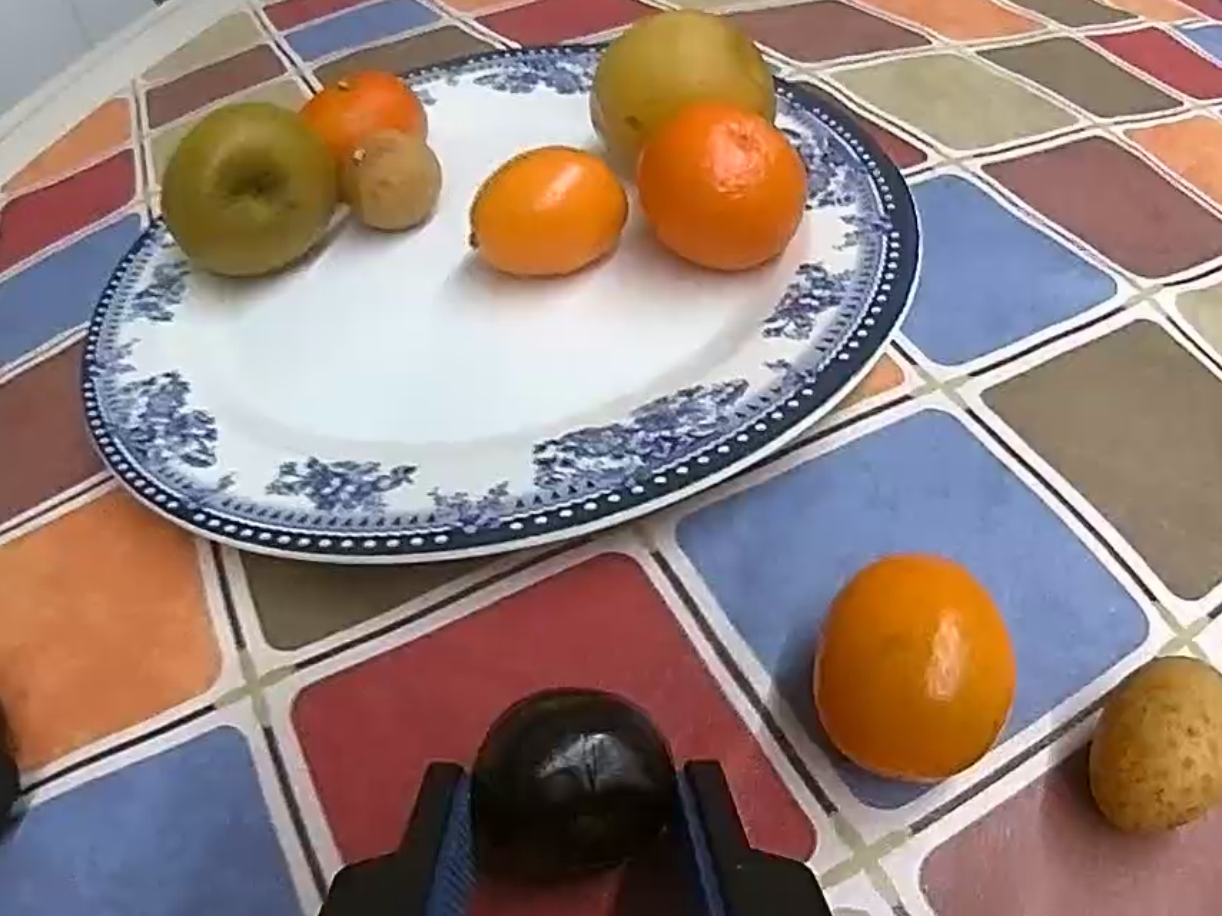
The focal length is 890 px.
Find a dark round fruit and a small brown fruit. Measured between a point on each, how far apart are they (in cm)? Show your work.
Dark round fruit: at (570, 776), depth ≈ 10.8 cm
Small brown fruit: at (1166, 750), depth ≈ 10.2 cm
Difference across the image ≈ 8.4 cm
Depth difference = 10.8 - 10.2 = 0.6 cm
Straight-line distance = sqrt(difference across the image^2 + depth difference^2) = sqrt(8.4^2 + 0.6^2) = 8.4 cm
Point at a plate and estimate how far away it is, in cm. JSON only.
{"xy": [387, 395], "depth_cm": 18.9}
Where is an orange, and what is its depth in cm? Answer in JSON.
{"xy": [912, 666], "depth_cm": 11.2}
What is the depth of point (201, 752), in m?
0.14
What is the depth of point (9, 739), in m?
0.14
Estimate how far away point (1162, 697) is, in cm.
10.6
